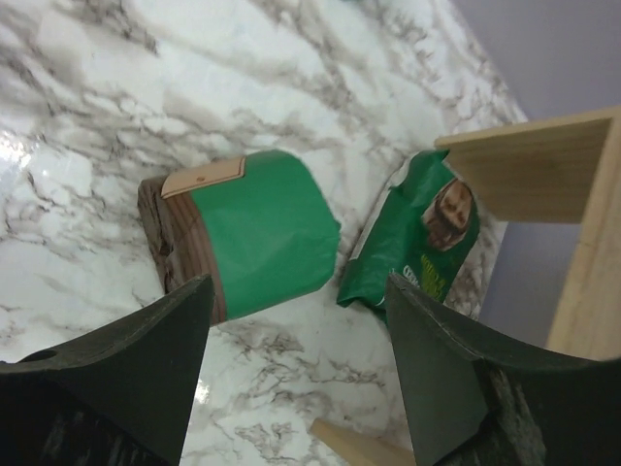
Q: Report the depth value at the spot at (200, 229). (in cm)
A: 23 cm
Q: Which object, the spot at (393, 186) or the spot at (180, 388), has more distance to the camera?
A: the spot at (393, 186)
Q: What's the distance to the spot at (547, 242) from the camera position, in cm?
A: 60 cm
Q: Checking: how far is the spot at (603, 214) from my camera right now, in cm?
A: 31 cm
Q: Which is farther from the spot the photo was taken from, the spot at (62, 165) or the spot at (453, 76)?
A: the spot at (453, 76)
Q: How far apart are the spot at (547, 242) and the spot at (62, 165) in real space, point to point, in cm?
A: 65 cm
